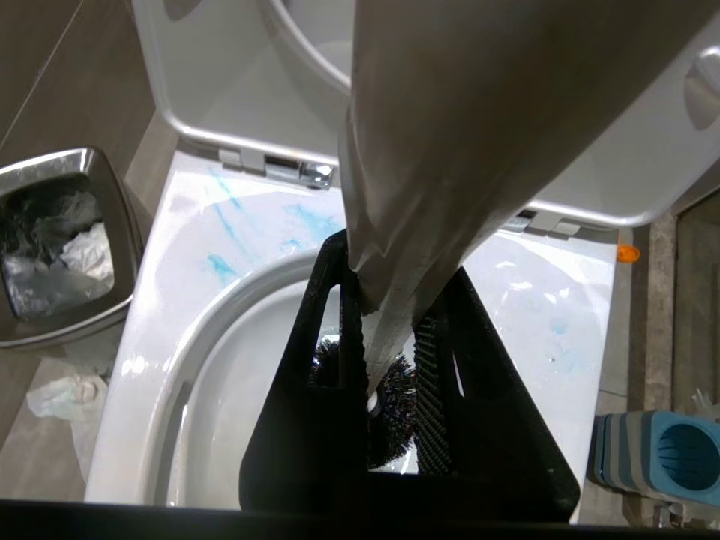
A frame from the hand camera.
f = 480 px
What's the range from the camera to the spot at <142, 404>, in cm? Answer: 36.2 cm.
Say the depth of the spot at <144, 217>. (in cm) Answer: 65.6 cm.
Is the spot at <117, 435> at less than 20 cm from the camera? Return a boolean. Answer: False
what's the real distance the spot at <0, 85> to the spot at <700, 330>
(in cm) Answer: 109.1 cm.
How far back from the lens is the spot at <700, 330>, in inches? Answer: 32.5 in.
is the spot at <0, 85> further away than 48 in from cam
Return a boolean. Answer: False
